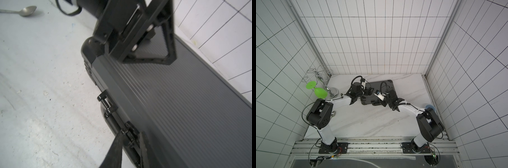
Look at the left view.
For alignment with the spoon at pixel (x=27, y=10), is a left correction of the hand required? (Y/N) Y
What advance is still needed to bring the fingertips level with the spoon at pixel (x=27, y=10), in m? Roughly 0.27 m.
